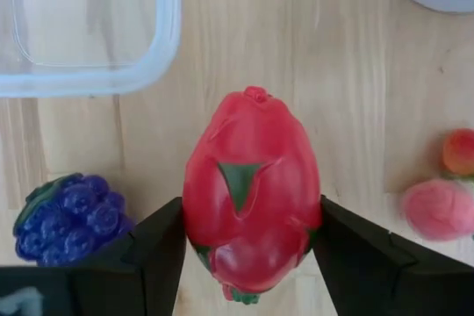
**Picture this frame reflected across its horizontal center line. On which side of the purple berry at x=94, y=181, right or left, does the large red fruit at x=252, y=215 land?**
right

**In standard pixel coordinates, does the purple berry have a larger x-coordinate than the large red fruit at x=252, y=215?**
no

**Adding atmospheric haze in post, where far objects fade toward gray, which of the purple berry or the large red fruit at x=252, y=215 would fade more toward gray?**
the purple berry

